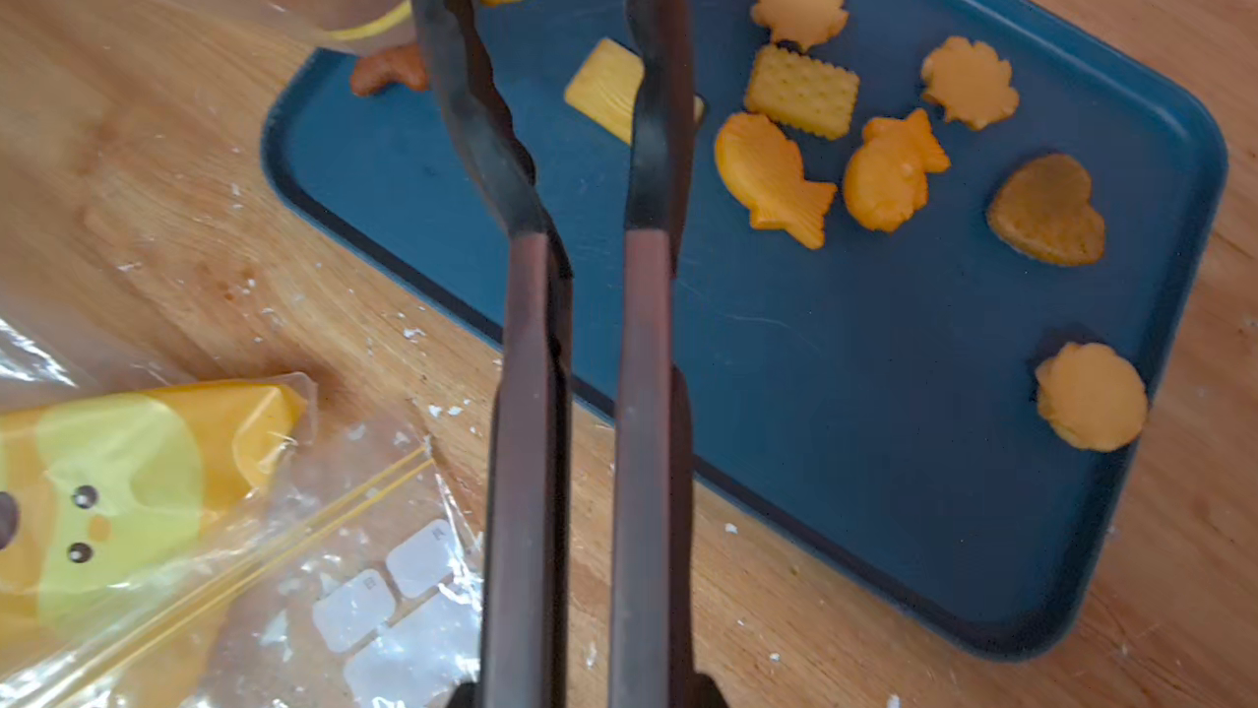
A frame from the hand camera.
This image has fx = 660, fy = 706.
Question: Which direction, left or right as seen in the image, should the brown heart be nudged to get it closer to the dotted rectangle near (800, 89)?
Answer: left

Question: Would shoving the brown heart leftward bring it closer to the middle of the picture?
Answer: yes

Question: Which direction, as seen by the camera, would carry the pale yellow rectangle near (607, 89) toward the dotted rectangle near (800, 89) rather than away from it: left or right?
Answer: right

